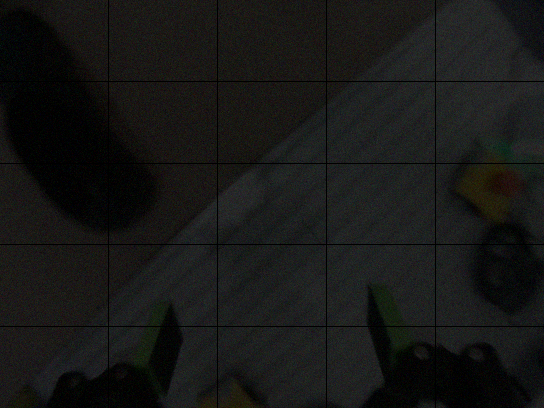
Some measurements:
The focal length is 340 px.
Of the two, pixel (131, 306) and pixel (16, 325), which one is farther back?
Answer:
Pixel (131, 306) lies farther out.
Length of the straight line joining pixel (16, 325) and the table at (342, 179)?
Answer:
Roughly 45.1 cm in a straight line.
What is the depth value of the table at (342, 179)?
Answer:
The depth is 46.2 cm.
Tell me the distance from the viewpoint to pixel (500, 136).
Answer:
I'd say 48.1 cm.
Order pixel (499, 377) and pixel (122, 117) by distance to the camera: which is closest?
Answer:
Pixel (499, 377) sits closer.
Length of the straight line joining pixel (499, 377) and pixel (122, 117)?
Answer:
About 33.0 cm apart.
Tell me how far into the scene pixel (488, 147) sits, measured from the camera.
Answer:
That's 47.8 cm.
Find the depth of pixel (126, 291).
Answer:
Maybe 44.3 cm.
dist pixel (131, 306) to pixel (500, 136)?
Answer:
It comes to 63.7 cm.
